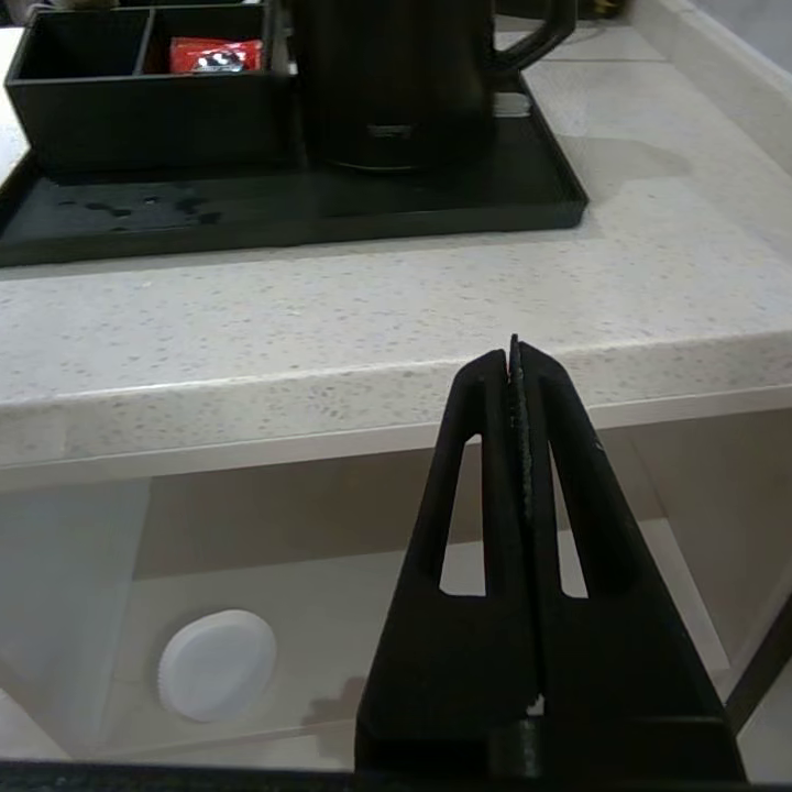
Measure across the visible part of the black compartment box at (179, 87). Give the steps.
Physical size ~ 16.5 cm
Edges: (9, 95), (289, 82)
Size in pixels = sqrt((289 - 9)**2 + (95 - 82)**2) = 280 px
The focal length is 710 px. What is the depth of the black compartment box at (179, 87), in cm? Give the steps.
Distance = focal length * physical size / size in pixels = 710 * 16.5 / 280 = 41.8 cm
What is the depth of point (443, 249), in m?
0.403
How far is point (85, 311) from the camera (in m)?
0.352
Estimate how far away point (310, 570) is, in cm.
67.3
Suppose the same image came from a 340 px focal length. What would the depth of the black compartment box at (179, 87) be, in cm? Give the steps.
Distance = focal length * physical size / size in pixels = 340 * 16.5 / 280 = 20.0 cm
